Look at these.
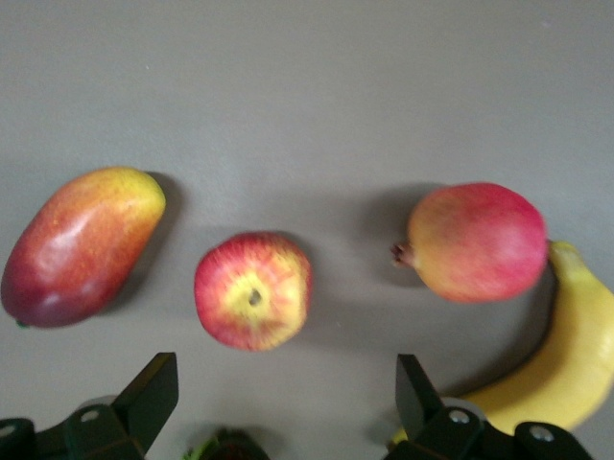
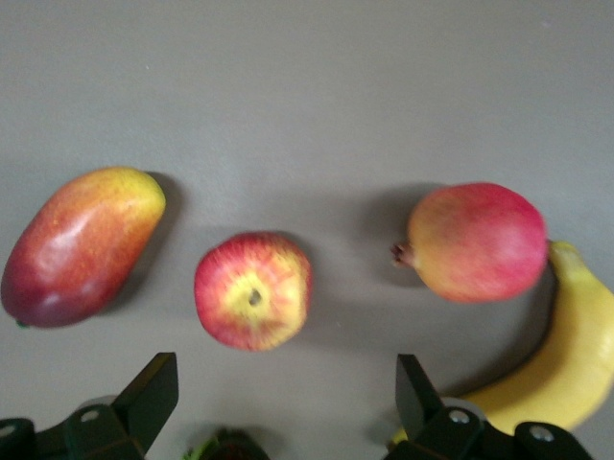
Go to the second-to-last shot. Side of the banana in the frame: right.
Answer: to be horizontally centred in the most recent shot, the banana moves left.
